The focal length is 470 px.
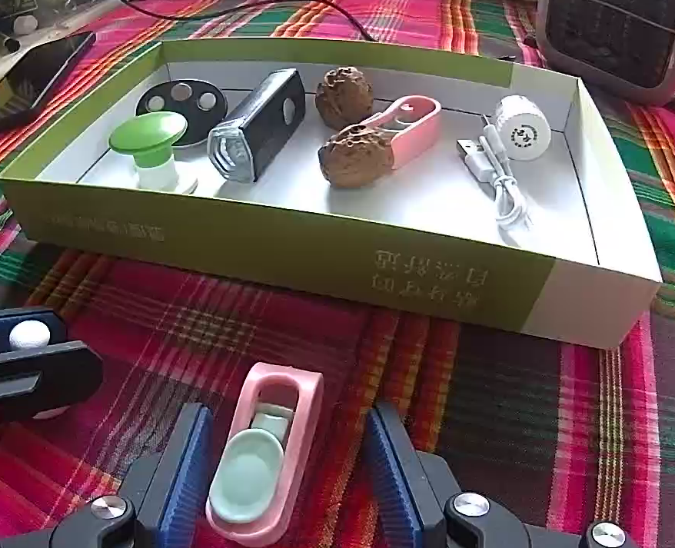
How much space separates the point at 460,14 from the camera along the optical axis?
392mm

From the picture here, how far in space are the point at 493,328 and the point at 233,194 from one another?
0.381ft

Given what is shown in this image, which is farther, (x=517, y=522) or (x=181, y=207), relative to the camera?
(x=181, y=207)

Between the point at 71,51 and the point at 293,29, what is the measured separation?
0.19 meters

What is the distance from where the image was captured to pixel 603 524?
0.226ft

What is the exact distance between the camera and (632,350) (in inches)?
5.64

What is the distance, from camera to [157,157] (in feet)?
0.58

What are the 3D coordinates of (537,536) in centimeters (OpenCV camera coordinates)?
(3.9, 4.8, 7.3)

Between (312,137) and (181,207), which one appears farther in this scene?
(312,137)

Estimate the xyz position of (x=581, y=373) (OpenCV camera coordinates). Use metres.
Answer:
(0.081, 0.031, 0.138)

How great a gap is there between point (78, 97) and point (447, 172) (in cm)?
26.2

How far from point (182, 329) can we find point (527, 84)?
205mm

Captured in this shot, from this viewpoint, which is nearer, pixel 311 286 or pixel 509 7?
pixel 311 286

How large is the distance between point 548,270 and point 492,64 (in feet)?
0.47

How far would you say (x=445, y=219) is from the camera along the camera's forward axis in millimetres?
183

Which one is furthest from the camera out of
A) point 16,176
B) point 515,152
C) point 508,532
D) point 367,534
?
point 515,152

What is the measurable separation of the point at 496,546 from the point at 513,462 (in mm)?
57

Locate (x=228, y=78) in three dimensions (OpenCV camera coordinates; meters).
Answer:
(-0.061, -0.116, 0.257)

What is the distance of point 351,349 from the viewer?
0.14 meters

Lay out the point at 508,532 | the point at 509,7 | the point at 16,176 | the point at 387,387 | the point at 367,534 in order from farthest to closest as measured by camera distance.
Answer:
the point at 509,7 → the point at 16,176 → the point at 387,387 → the point at 367,534 → the point at 508,532

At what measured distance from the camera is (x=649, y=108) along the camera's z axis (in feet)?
0.91

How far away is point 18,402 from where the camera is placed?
0.10 metres

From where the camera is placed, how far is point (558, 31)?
28.0 cm
